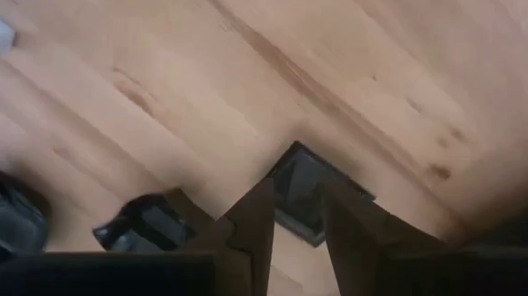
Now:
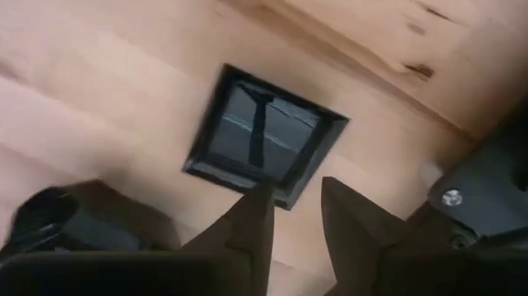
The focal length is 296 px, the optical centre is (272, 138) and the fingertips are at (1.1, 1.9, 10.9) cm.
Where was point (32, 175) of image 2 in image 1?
[139, 178]
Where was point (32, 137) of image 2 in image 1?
[145, 151]
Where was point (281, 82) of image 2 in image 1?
[332, 158]
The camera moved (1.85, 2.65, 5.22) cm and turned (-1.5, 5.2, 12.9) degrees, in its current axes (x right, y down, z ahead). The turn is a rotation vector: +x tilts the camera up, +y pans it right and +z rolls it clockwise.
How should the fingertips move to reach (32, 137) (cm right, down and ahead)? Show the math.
Match in image 1: (145, 151)
Lens distortion: small
Corrected for the turn = (145, 151) rotated by (1.5, -5.2, -12.9) degrees = (118, 176)
Disparity in x = 118 - 32 = 86 px
Pixels from centre = 118 - 272 = -154 px
Depth = (focal length * move right - pixels from centre * move ahead) / disparity = (296 * 1.85 - (-154) * 5.22) / 86 = (547.6 - (-803.88)) / 86 = 1351.48 / 86 = 15.7 cm
Right of the camera ≈ -12.9 cm
Down from the camera ≈ 0.0 cm
Offset = (right, down, depth) - fingertips = (-12.9, 0.0, 15.7) - (1.1, 1.9, 10.9) = (-14.0, -1.9, 4.8) cm
Would the fingertips close on that exact spot? no
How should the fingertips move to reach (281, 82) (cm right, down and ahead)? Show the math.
Match in image 1: (332, 158)
Lens distortion: small
Corrected for the turn = (332, 158) rotated by (1.5, -5.2, -12.9) degrees = (307, 139)
Disparity in y = 139 - 82 = 57 px
Pixels from centre = 139 - 138 = 1 px
Depth = (focal length * move down - pixels from centre * move ahead) / disparity = (296 * 2.65 - 1 * 5.22) / 57 = (784.4 - 5.22) / 57 = 779.18 / 57 = 13.7 cm
Right of the camera = (x - centre x) * depth / focal length = (281 - 272) * 13.7 / 296 = 0.4 cm
Down from the camera = (y - centre y) * depth / focal length = (82 - 138) * 13.7 / 296 = -2.6 cm
Offset = (right, down, depth) - fingertips = (0.4, -2.6, 13.7) - (1.1, 1.9, 10.9) = (-0.7, -4.5, 2.8) cm
Would the fingertips close on that exact spot? no
